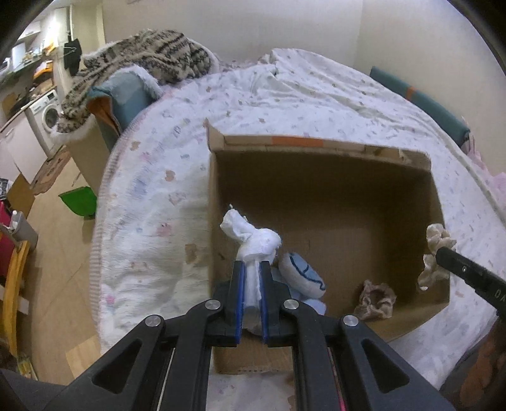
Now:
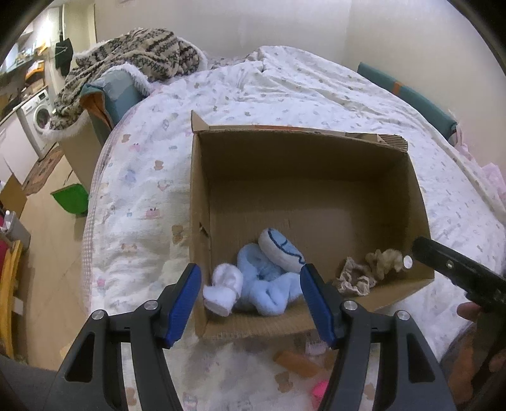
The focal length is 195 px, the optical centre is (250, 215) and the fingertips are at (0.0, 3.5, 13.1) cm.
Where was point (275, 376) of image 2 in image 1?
[288, 398]
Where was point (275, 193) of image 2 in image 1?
[296, 212]
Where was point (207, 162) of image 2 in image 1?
[223, 179]
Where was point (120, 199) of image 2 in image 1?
[129, 212]
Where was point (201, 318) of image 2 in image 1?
[221, 354]
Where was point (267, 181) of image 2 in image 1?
[287, 199]
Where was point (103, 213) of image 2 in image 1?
[111, 227]
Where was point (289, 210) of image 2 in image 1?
[309, 231]
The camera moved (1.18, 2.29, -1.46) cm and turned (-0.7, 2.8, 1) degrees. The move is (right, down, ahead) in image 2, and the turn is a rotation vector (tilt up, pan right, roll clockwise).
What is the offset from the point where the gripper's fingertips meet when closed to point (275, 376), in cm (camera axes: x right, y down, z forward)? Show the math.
Same point in image 1: (288, 398)
Lens distortion: too large to triangulate
Estimated depth ~ 16.3 cm
Right of the camera ~ 2.8 cm
Down from the camera ~ 18.2 cm
Offset = (right, down, depth) - fingertips = (2.8, 18.2, 16.3) - (0.0, 3.5, 13.1) = (2.8, 14.7, 3.2) cm
Would the fingertips close on that exact spot? no
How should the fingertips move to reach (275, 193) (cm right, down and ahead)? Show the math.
Same point in image 1: (296, 212)
Lens distortion: small
Corrected for the turn = (296, 212) rotated by (0.7, -2.8, -1) degrees = (286, 209)
Disparity in y = 209 - 193 = 16 px
Pixels from centre = 209 - 215 = -6 px
Depth = (focal length * move down - pixels from centre * move ahead) / disparity = (195 * 2.29 - (-6) * (-1.46)) / 16 = (446.55 - 8.76) / 16 = 437.79 / 16 = 27.4 cm
Right of the camera = (x - centre x) * depth / focal length = (275 - 250) * 27.4 / 195 = 3.5 cm
Down from the camera = (y - centre y) * depth / focal length = (193 - 215) * 27.4 / 195 = -3.1 cm
Offset = (right, down, depth) - fingertips = (3.5, -3.1, 27.4) - (0.0, 3.5, 13.1) = (3.5, -6.6, 14.3) cm
Would the fingertips close on that exact spot? no
